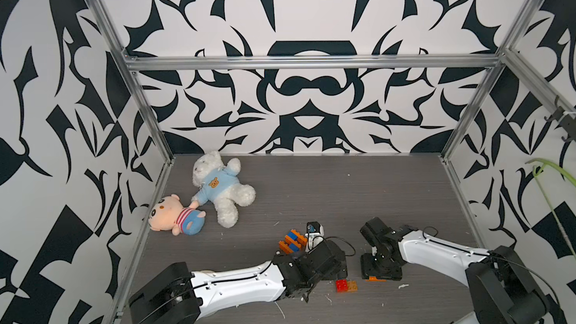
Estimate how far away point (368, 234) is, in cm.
77.2
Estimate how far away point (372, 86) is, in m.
1.044
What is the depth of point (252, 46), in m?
0.929
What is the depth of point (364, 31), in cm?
88.5
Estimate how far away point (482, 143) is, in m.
1.055
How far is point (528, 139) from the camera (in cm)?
85.1
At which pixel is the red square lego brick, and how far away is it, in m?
(342, 285), 0.857 m
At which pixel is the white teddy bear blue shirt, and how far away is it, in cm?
(217, 182), 102.4 cm
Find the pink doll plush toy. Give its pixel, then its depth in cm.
(169, 213), 94.7 cm
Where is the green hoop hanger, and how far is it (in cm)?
(536, 164), 80.7 cm
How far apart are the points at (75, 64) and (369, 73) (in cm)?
85.3
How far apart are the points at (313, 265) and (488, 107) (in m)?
0.874
